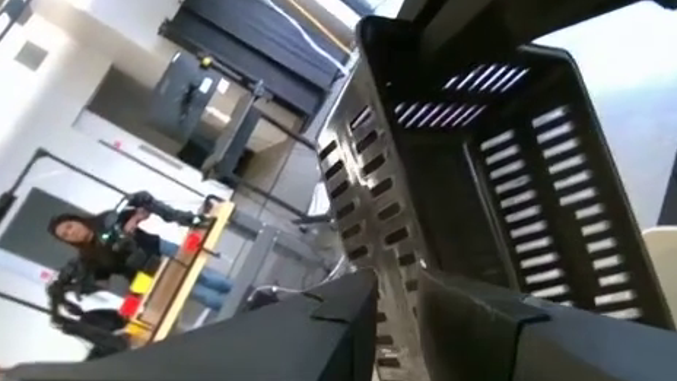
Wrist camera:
Query: Depth check: which is nearer the camera, pixel (x=423, y=316) or pixel (x=158, y=22)?
Result: pixel (x=423, y=316)
Query: What's the camera's distance to pixel (x=289, y=6) in inches?
Result: 176.4 inches
Query: What distance is pixel (x=568, y=102) from the camera at in inches?
Result: 7.2 inches
Query: What is the depth value of pixel (x=56, y=139) in inches?
Result: 160.2 inches
Query: Find the distance between pixel (x=385, y=35) and the camera. Give it in inches.
Result: 6.2 inches
Query: How far off is pixel (x=289, y=6) from pixel (x=56, y=139) in inches?
Result: 92.8 inches
